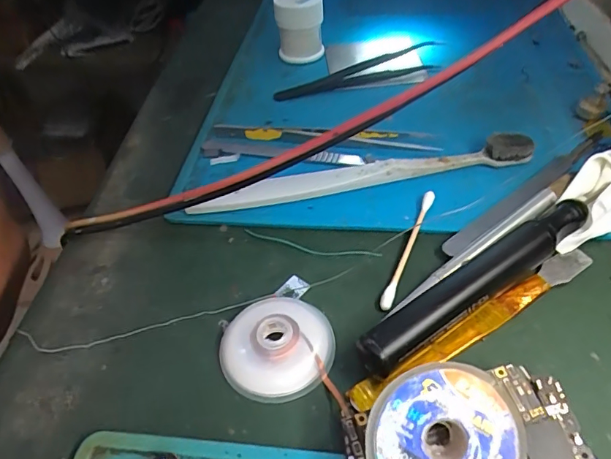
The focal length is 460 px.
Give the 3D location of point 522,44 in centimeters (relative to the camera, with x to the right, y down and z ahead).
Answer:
(15.7, -13.4, 33.6)

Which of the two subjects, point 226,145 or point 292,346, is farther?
point 226,145

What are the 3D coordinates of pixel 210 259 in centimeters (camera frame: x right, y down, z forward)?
(-4.5, 1.4, 22.1)

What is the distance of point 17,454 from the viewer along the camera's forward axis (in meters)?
0.164

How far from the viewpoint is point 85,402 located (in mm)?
176

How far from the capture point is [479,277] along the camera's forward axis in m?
0.185

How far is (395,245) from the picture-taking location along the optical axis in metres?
0.218

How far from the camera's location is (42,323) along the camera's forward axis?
205mm

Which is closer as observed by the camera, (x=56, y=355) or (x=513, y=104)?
(x=56, y=355)

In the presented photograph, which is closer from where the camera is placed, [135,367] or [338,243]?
[135,367]

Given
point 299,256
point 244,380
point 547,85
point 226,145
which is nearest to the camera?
point 244,380

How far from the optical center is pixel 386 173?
0.793 ft

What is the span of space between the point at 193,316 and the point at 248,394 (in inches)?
1.77

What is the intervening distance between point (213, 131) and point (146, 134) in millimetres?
40

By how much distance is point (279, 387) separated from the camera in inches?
6.89

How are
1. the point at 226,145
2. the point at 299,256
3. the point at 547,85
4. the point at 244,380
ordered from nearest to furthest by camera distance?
the point at 244,380 → the point at 299,256 → the point at 226,145 → the point at 547,85

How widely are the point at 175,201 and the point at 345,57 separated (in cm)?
20.2

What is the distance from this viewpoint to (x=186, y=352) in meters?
0.188

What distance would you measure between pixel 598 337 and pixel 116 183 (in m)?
0.236

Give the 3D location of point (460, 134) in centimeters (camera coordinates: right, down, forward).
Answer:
(9.3, -5.7, 27.7)

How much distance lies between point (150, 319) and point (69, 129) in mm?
1165

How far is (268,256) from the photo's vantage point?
220mm

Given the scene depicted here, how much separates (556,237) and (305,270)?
0.110 metres
